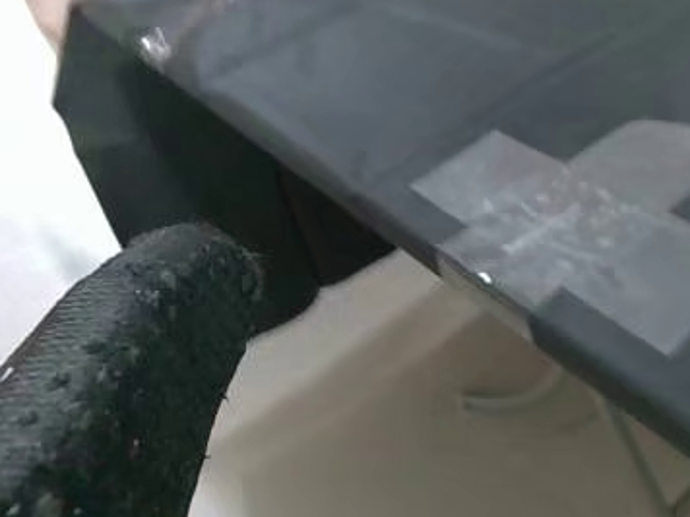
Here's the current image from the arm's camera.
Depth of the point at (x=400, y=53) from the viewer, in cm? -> 47.3cm or so.
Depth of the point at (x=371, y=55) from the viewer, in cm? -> 48.2cm or so.
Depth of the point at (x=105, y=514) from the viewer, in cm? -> 7.0cm or so.
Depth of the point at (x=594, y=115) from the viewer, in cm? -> 36.5cm or so.
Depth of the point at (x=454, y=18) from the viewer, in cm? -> 49.0cm or so.
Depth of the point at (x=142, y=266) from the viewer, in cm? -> 8.5cm or so.
